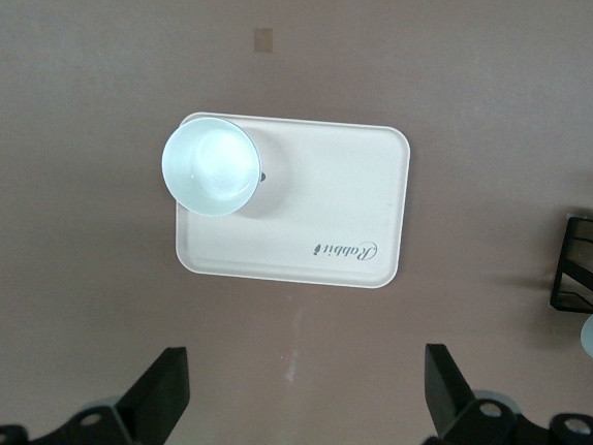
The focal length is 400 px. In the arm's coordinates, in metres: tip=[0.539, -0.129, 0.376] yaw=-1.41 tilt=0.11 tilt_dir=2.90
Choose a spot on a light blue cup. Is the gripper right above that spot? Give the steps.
Light blue cup: at (210, 163)
Where the gripper would land: (338, 193)
Offset right in the image ≈ -0.166 m
Offset up in the image ≈ 0.045 m
Image right, in the arm's axes = (cos(yaw), sin(yaw)) = (cos(-1.41), sin(-1.41)) = (0.160, -0.987)
Image up, in the arm's axes = (-sin(yaw), cos(yaw)) = (0.987, 0.160)
Move = offset right × image right + offset up × image up = -0.166 × (0.160, -0.987) + 0.045 × (0.987, 0.160) = (0.018, 0.171) m
Target = tip + move = (0.539, -0.129) + (0.018, 0.171) = (0.557, 0.042) m
Length of the move = √(0.018² + 0.171²) = 0.172 m
Lined up (within 0.02 m)? 0.172 ≥ 0.02, so no
